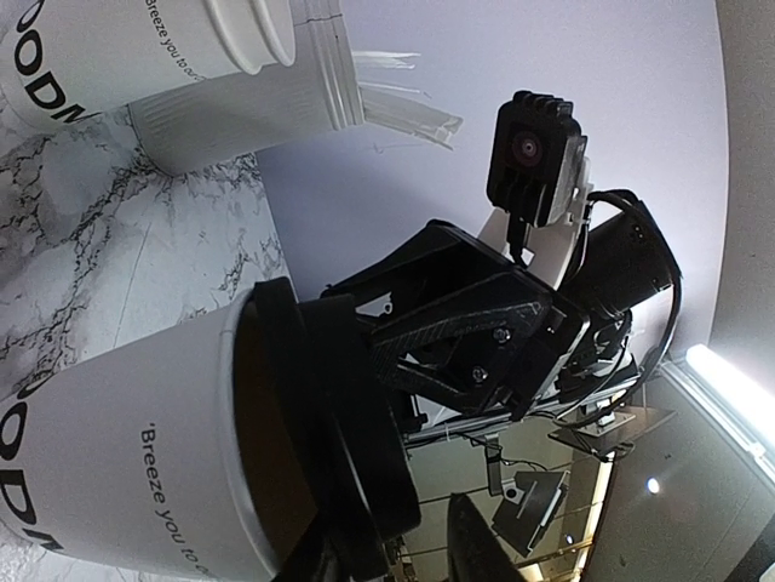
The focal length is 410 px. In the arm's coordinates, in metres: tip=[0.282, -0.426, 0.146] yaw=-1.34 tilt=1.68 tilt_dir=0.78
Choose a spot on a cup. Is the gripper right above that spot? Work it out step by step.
Cup: pixel (79, 60)
Where the gripper would land: (32, 531)
Error right in the image ≈ -0.171 m, after correcting for the viewing angle (in raw pixels, the point is right of the landing spot)
Error up in the image ≈ -0.006 m, after correcting for the viewing angle (in raw pixels, the point is above the landing spot)
Image right, in the arm's axes = (cos(yaw), sin(yaw)) = (cos(-1.34), sin(-1.34)) = (0.229, -0.973)
Image up, in the arm's axes = (-sin(yaw), cos(yaw)) = (0.973, 0.229)
Move = error right × image right + error up × image up = -0.171 × (0.229, -0.973) + (-0.006) × (0.973, 0.229) = (-0.045, 0.165) m
Target = tip + move = (0.282, -0.426) + (-0.045, 0.165) = (0.237, -0.261) m
Distance to move = √((-0.045)² + 0.165²) = 0.171 m
Lined up (within 0.02 m)? 0.171 ≥ 0.02, so no
